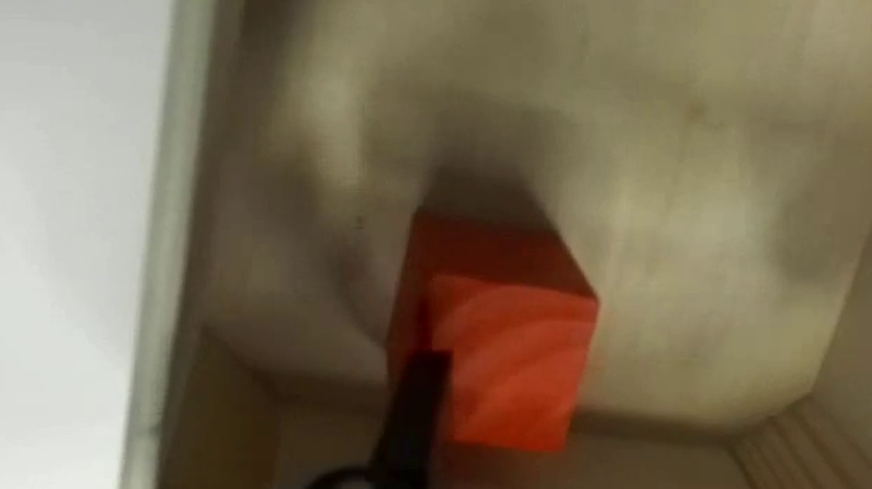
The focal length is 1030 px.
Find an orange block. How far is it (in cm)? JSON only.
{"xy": [494, 292], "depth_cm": 16.2}
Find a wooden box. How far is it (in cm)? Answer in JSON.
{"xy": [785, 21], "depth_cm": 18.7}
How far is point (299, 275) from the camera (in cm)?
18.9
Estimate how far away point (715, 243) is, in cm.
20.2
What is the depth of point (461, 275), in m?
0.163
